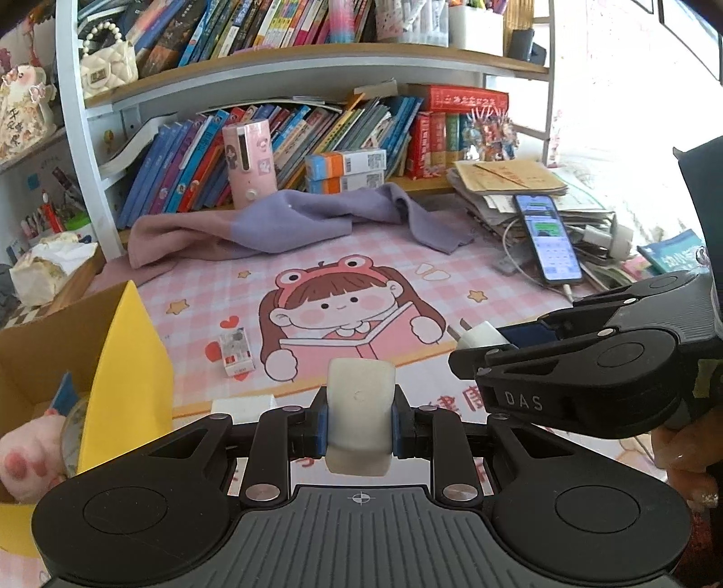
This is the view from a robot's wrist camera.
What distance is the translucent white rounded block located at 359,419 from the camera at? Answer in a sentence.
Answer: I'd estimate 12.0 cm.
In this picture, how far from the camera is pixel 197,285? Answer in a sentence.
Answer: The camera is 46.0 cm from pixel 197,285.
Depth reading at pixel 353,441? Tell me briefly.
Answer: Looks like 11.5 cm.
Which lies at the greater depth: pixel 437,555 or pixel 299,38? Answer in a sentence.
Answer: It would be pixel 299,38.
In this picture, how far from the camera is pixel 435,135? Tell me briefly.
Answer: 69.0 cm.
